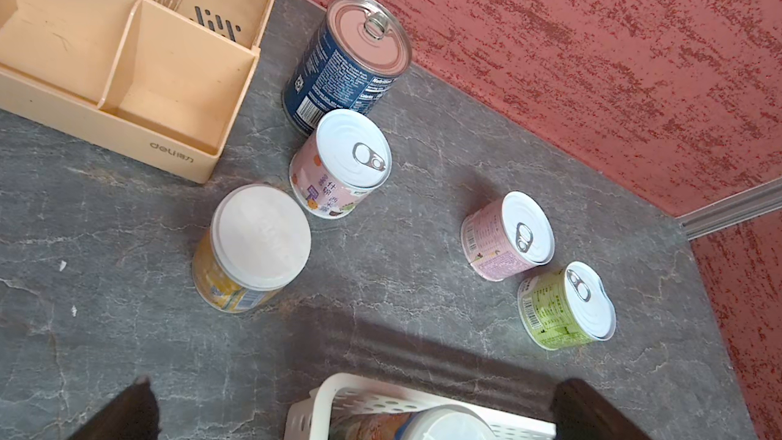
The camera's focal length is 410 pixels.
> Gripper-to-blue can near (356, 57) alignment offset, please. (in cm)
right by 0.2 cm and up by 1.1 cm
> Moving forward 20 cm along where it's aimed, does the hand stay short of the blue can near (356, 57)? Answer yes or no.
yes
